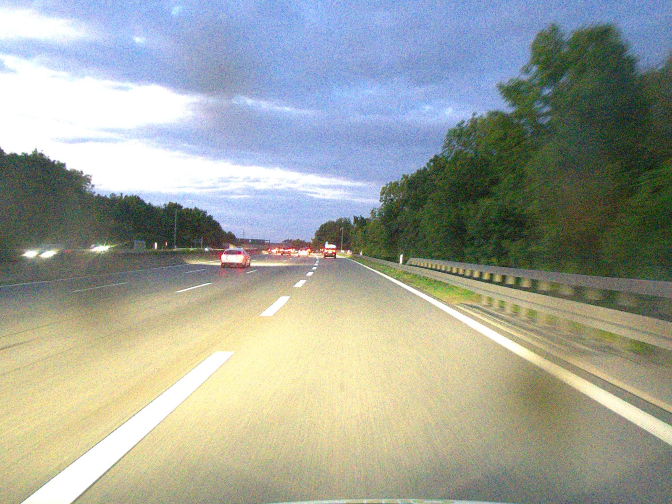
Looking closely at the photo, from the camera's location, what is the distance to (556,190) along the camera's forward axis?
21106 mm

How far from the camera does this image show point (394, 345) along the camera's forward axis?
11.0 m

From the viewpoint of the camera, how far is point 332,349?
10534mm

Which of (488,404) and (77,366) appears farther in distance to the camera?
(77,366)

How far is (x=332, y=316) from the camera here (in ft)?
51.0

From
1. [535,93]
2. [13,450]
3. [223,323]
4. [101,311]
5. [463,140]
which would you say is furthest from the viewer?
[463,140]

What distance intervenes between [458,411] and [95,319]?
34.6 feet

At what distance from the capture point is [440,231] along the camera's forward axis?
1429 inches

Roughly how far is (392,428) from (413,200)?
51.7 meters

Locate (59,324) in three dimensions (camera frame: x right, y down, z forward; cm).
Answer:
(-552, 139, 1381)

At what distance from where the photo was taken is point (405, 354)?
10084 mm

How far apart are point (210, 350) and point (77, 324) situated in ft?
16.4

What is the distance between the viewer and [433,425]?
597cm

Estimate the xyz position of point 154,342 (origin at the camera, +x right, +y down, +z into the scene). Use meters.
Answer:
(-2.97, 1.42, 11.26)

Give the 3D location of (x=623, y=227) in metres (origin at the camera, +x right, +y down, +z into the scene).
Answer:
(6.98, -0.58, 16.15)

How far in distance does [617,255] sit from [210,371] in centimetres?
1183

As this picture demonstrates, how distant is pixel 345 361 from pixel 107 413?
144 inches

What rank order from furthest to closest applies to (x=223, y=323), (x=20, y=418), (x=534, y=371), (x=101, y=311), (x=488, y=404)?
(x=101, y=311), (x=223, y=323), (x=534, y=371), (x=488, y=404), (x=20, y=418)

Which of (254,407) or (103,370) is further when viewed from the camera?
(103,370)

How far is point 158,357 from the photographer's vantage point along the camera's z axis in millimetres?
9748

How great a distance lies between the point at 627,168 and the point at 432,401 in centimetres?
1620

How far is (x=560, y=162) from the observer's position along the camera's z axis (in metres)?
21.5

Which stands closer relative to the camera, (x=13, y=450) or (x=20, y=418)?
(x=13, y=450)
